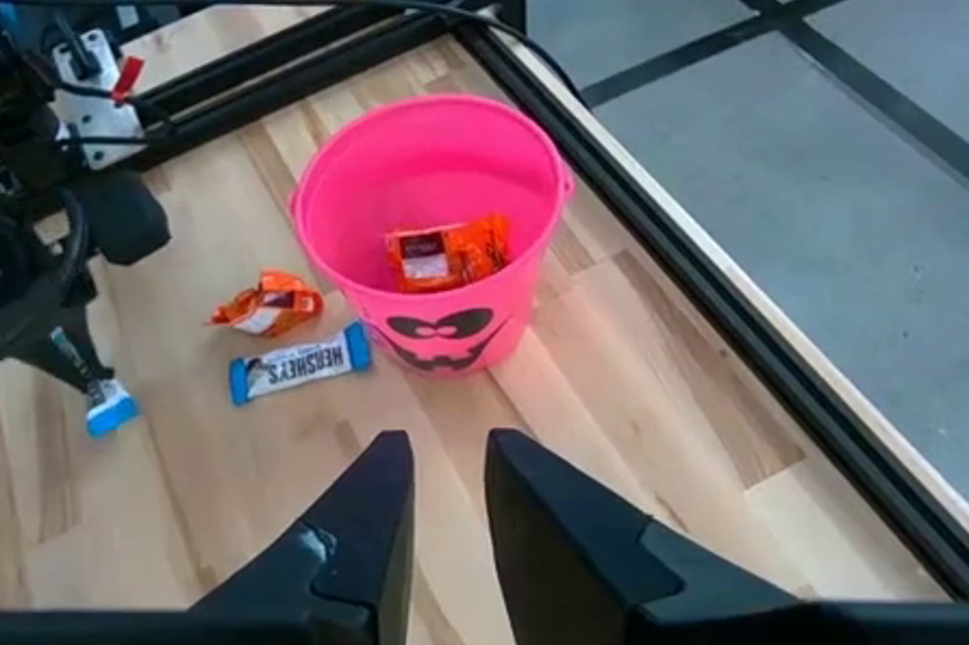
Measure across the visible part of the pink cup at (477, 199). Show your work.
Actual size ≈ 14.2 cm
Opposite edges: (351, 301), (551, 141)
Apparent size = √((551 - 351)² + (301 - 141)²) = 256 px
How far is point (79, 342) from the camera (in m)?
0.435
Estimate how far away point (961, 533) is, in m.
0.345
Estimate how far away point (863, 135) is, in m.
1.528
